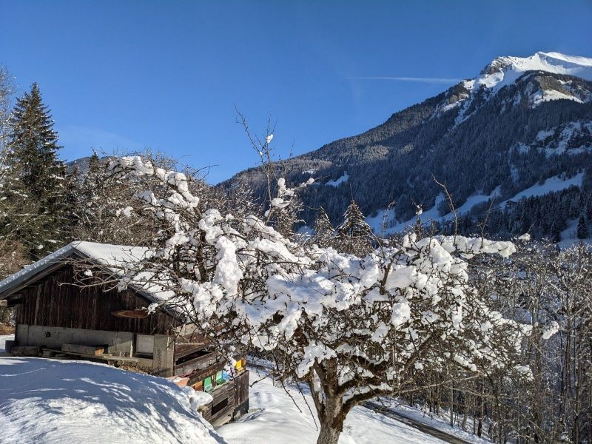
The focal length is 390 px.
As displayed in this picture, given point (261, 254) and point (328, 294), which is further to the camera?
point (261, 254)

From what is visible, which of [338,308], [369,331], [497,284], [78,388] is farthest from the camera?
[497,284]

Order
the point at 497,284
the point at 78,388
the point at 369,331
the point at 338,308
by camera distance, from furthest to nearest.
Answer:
the point at 497,284
the point at 78,388
the point at 369,331
the point at 338,308

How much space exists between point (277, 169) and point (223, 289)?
3021 mm

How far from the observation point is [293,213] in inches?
803

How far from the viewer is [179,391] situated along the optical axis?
7.69 meters

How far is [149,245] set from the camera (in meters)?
5.71

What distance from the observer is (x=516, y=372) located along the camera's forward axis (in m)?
6.50

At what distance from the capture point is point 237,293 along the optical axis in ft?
15.3

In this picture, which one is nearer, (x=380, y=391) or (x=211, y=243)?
(x=211, y=243)

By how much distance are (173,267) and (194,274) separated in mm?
292

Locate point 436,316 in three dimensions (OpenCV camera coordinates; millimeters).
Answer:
(1617, 1082, 4438)

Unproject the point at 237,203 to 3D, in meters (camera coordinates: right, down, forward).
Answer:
(-3.43, -1.07, 22.83)

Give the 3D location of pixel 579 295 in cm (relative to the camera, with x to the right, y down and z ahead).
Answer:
(1384, 360, 1891)

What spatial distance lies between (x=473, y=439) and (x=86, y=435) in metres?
22.3

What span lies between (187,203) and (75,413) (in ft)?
9.32

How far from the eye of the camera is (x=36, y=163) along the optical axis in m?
30.0

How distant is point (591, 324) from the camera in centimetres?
2003

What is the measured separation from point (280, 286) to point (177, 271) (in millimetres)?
1632

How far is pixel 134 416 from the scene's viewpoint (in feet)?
17.1

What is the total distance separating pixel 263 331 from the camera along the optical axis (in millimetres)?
4848

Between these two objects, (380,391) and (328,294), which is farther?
(380,391)

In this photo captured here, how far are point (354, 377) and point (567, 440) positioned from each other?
17.3 meters
